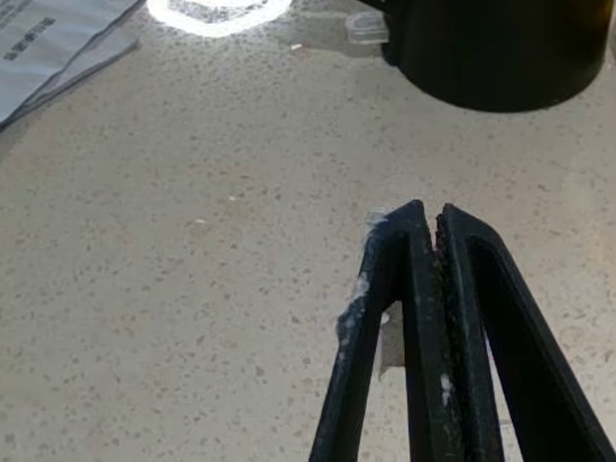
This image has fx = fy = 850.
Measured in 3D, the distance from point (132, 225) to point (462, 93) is 0.204 m.
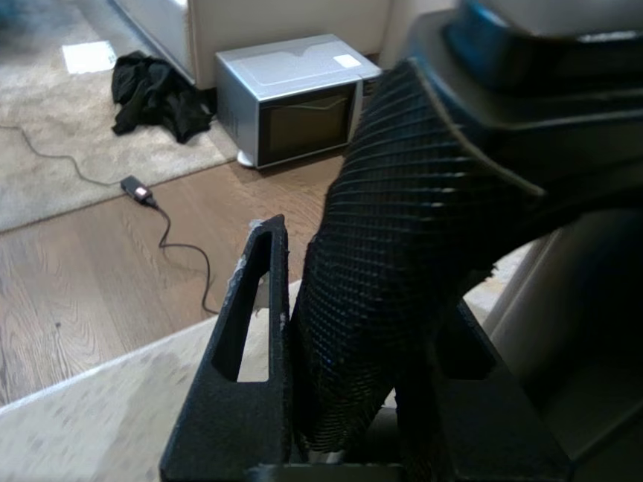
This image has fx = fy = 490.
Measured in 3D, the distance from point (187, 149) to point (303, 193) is 0.448 m.
